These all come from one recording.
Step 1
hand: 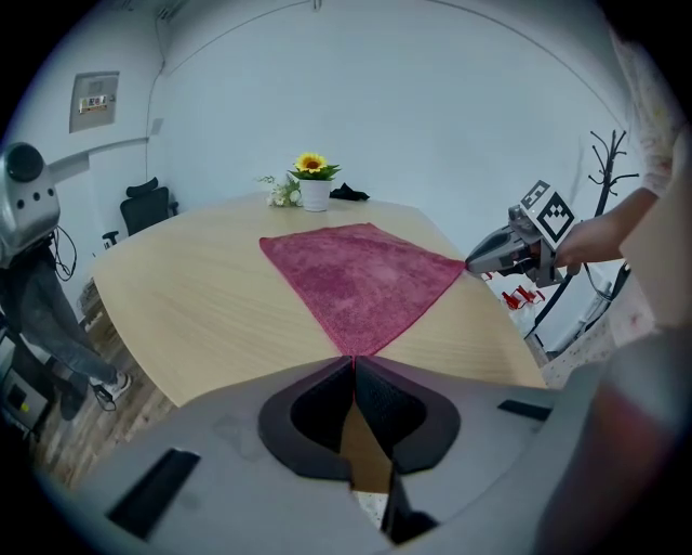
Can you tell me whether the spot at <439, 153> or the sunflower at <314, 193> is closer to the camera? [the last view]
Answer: The sunflower at <314, 193>, by the look of it.
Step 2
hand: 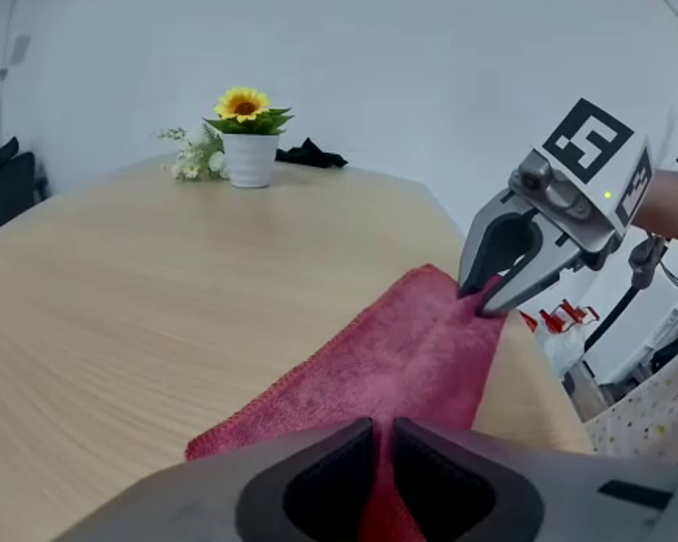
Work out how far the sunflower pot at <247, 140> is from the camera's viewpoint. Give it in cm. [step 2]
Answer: Approximately 38.2 centimetres.
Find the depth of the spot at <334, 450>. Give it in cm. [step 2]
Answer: Around 6.7 centimetres.
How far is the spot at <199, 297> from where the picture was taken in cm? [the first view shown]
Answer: That's 14.7 centimetres.
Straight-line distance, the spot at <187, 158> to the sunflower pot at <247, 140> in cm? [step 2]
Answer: 15.9 centimetres or so.
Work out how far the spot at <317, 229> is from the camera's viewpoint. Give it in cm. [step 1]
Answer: Looks like 35.4 centimetres.
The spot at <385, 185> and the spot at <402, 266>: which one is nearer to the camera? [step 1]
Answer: the spot at <402, 266>
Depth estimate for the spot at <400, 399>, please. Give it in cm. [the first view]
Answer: That's 6.4 centimetres.
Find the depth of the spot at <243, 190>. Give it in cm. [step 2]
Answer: About 42.9 centimetres from the camera.
